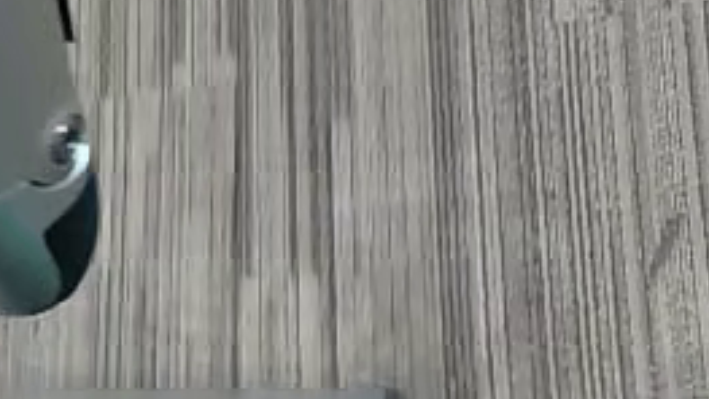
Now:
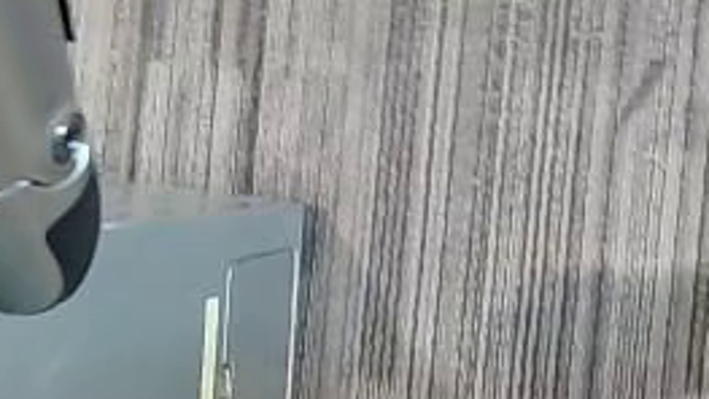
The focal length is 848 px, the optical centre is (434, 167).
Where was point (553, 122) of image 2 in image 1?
[591, 286]
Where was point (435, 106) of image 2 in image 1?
[487, 287]
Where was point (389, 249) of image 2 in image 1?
out of view
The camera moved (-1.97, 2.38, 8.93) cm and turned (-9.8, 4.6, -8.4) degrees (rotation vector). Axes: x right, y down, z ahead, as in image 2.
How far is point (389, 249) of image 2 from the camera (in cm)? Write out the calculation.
Same point in image 1: out of view, so can't triangulate
Estimated depth ≈ 61.2 cm
